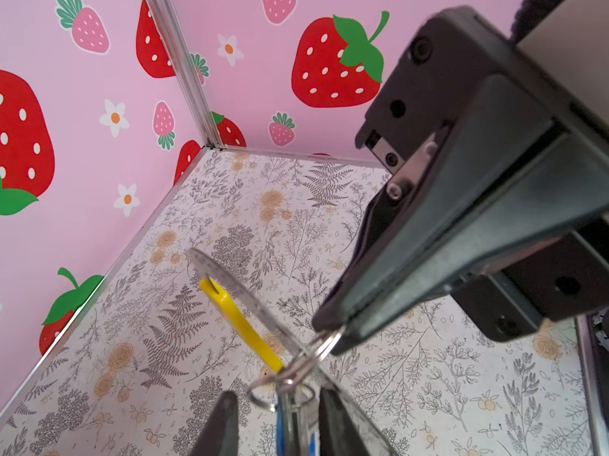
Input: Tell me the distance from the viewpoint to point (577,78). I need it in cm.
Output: It's roughly 10.6 cm from the lens.
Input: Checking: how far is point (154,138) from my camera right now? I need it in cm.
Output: 69.2 cm from the camera.
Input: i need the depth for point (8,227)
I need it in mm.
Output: I'd estimate 461 mm.
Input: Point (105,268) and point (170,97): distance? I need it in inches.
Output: They're about 14.5 in apart.
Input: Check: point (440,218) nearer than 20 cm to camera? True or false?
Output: True
